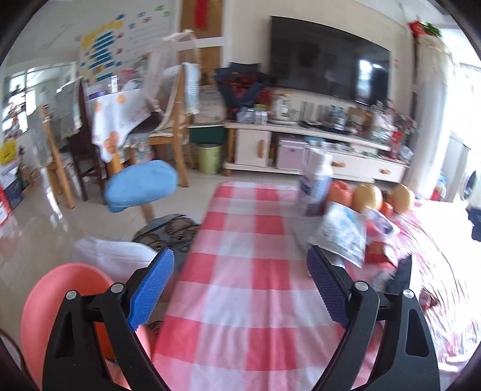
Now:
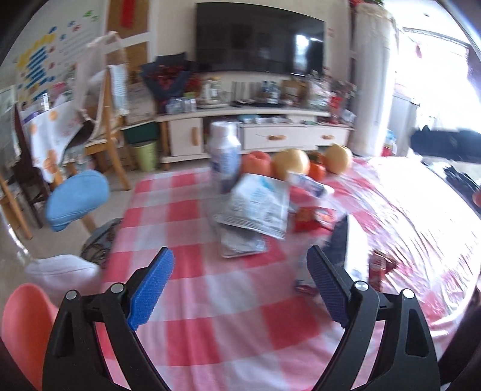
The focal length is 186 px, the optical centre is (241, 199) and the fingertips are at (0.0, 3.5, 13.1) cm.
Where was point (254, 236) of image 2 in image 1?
[337, 260]
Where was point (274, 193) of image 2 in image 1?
[355, 225]
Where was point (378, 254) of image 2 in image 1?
[425, 291]
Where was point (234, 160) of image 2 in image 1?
[323, 187]
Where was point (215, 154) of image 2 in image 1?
[308, 178]
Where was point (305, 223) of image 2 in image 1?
[375, 256]
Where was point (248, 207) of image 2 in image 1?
[337, 234]
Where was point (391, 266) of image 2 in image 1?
[433, 304]
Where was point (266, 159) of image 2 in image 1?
[348, 191]
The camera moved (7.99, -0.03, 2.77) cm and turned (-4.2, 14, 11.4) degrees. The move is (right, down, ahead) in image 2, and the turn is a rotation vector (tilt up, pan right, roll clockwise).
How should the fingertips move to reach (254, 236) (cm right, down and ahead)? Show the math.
Same point in image 1: (337, 260)
Lens distortion: too large to triangulate
Depth by eye ≈ 26.1 cm
Right of the camera = (x − centre x) × depth / focal length = (254 − 241) × 26.1 / 186 = 1.8 cm
Down from the camera = (y − centre y) × depth / focal length = (236 − 199) × 26.1 / 186 = 5.2 cm
Offset = (right, down, depth) − fingertips = (1.8, 5.2, 26.1) − (0.0, 3.5, 13.1) = (1.8, 1.7, 13.0) cm
Between the fingers? no
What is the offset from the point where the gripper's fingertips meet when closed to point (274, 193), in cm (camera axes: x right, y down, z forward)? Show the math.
Same point in image 1: (355, 225)
Lens distortion: too large to triangulate
Depth by eye ≈ 30.5 cm
Right of the camera = (x − centre x) × depth / focal length = (274 − 241) × 30.5 / 186 = 5.4 cm
Down from the camera = (y − centre y) × depth / focal length = (193 − 199) × 30.5 / 186 = -1.0 cm
Offset = (right, down, depth) − fingertips = (5.4, -1.0, 30.5) − (0.0, 3.5, 13.1) = (5.4, -4.5, 17.4) cm
Between the fingers? no
